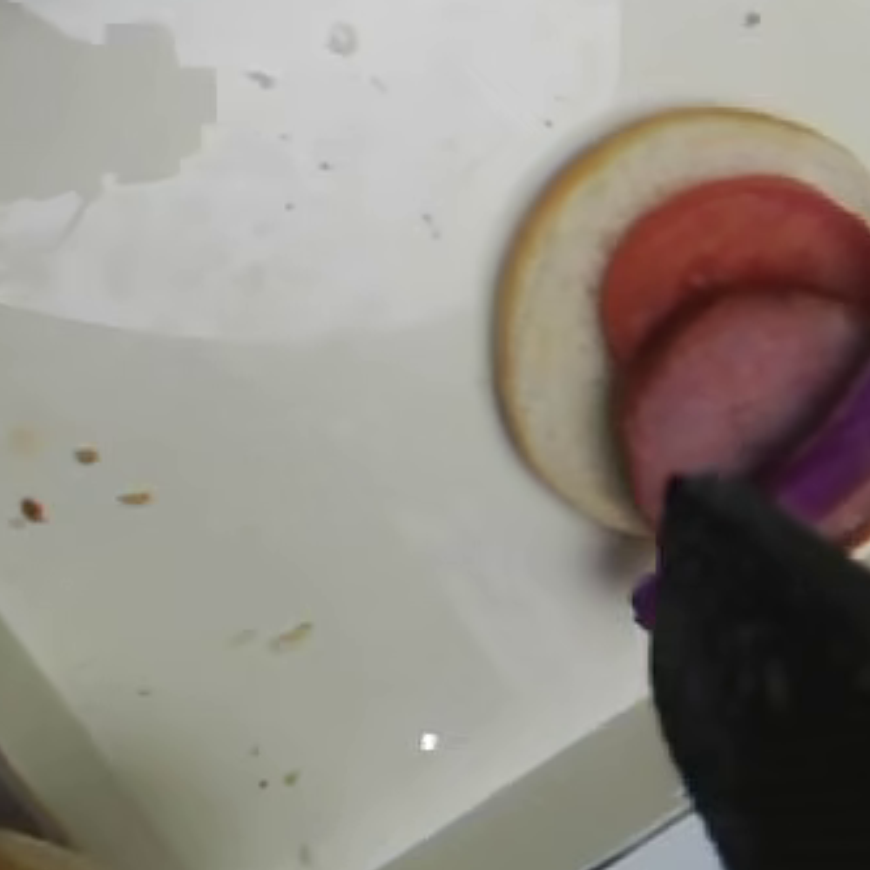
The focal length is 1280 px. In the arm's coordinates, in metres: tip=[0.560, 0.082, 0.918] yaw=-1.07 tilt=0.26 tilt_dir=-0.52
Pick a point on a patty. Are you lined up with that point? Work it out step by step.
Patty: pixel (730, 395)
Where the gripper would land: (109, 266)
Error right in the picture ≈ 0.117 m
Error up in the picture ≈ -0.026 m
Picture right, in the arm's axes = (cos(yaw), sin(yaw)) = (cos(-1.07), sin(-1.07)) = (0.480, -0.877)
Picture up, in the arm's axes = (-sin(yaw), cos(yaw)) = (0.877, 0.480)
Move = error right × picture right + error up × picture up = 0.117 × (0.480, -0.877) + (-0.026) × (0.877, 0.480) = (0.033, -0.115) m
Goal = tip + move = (0.560, 0.082) + (0.033, -0.115) = (0.593, -0.033) m
Distance to move = √(0.033² + (-0.115)²) = 0.120 m
Lined up (within 0.02 m)? 0.120 ≥ 0.02, so no
